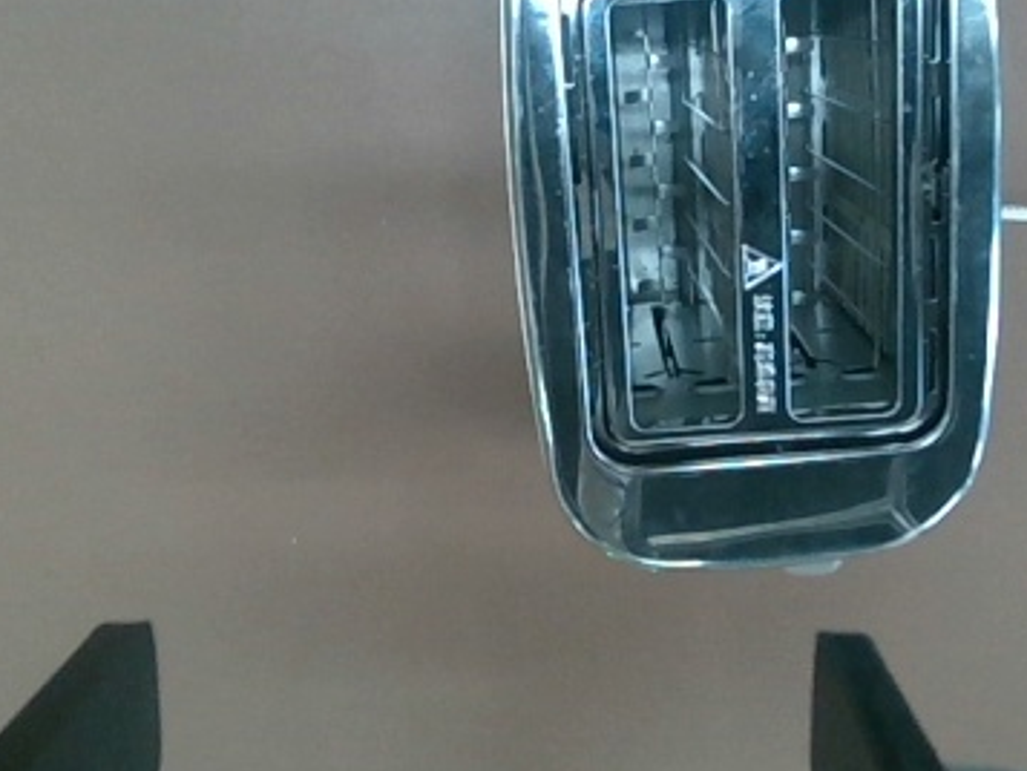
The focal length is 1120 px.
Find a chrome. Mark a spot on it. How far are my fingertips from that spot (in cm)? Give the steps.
Where the fingertips would meet: at (495, 657), depth ~ 16.4 cm
Chrome: at (755, 110), depth ~ 34.7 cm
Forward = object depth - fingertip depth = 34.7 - 16.4 = 18.3 cm
Right of the fingertips ~ 6.9 cm
Down from the fingertips ~ -10.4 cm
Distance = sqrt(forward**2 + right**2 + down**2) = sqrt(18.3**2 + 6.9**2 + (-10.4)**2) = 22.2 cm
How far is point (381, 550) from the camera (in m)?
0.575
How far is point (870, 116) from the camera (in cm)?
37.8
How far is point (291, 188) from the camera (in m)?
0.535
